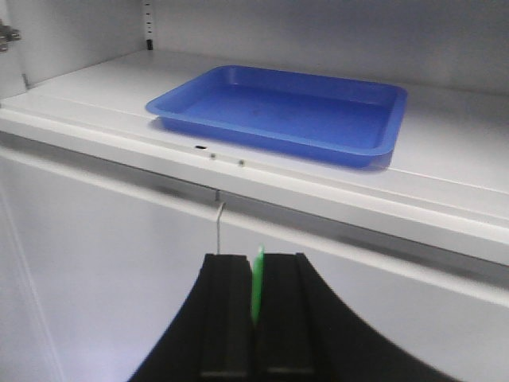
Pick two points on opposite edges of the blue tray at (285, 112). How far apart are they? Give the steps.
Physical size ~ 32.9 cm
Edges: (161, 95), (398, 129)
Size in the image = sqrt((398 - 161)**2 + (129 - 95)**2) = 239 px
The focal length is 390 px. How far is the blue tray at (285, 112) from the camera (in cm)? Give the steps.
Distance = focal length * physical size / size in the image = 390 * 32.9 / 239 = 53.7 cm
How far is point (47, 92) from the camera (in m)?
0.669
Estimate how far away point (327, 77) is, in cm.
65.0
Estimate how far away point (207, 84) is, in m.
0.660
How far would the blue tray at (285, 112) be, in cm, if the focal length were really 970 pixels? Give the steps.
Distance = focal length * physical size / size in the image = 970 * 32.9 / 239 = 133.5 cm
